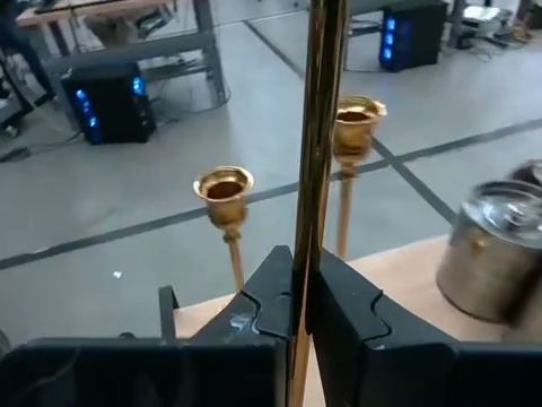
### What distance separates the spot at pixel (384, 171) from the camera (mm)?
2190

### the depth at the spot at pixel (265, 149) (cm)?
249.3

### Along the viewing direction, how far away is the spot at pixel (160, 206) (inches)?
83.8

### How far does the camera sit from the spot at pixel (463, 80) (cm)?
304.0

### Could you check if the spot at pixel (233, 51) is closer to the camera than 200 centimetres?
no

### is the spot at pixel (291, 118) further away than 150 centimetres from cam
yes

